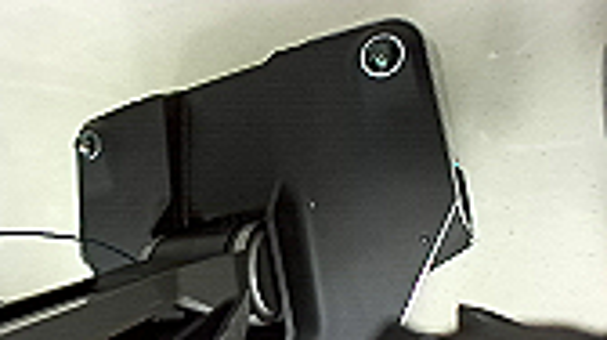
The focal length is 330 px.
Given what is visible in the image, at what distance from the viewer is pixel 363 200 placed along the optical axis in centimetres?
41.9

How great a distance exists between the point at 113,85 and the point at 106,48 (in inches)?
4.19

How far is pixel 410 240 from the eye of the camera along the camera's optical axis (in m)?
0.398

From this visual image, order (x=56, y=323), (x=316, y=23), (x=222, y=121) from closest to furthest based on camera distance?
(x=56, y=323) → (x=222, y=121) → (x=316, y=23)

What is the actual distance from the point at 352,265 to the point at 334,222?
5.9 cm

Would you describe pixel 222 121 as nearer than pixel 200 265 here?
No

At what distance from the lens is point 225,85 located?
0.560 meters

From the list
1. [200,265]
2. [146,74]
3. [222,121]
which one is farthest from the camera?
[146,74]

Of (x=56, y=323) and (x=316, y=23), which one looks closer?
(x=56, y=323)

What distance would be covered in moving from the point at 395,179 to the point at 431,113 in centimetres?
9.0

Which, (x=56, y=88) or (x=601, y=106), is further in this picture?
(x=56, y=88)

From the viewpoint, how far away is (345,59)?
42.8 cm

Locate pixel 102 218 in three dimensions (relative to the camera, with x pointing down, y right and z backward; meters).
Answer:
(0.089, -0.362, -0.590)

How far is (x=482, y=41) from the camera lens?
614 millimetres

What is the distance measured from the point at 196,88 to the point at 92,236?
0.336 metres

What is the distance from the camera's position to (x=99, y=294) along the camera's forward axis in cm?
24.7

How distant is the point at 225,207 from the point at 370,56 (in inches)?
12.31

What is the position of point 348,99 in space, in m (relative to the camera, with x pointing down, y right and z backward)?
(-0.093, 0.060, -0.428)

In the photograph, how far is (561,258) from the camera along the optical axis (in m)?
0.590

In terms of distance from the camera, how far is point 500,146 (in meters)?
0.612

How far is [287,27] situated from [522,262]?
0.687 m

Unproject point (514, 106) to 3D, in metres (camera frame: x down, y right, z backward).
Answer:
(-0.117, 0.391, -0.601)

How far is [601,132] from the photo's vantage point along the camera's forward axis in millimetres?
563
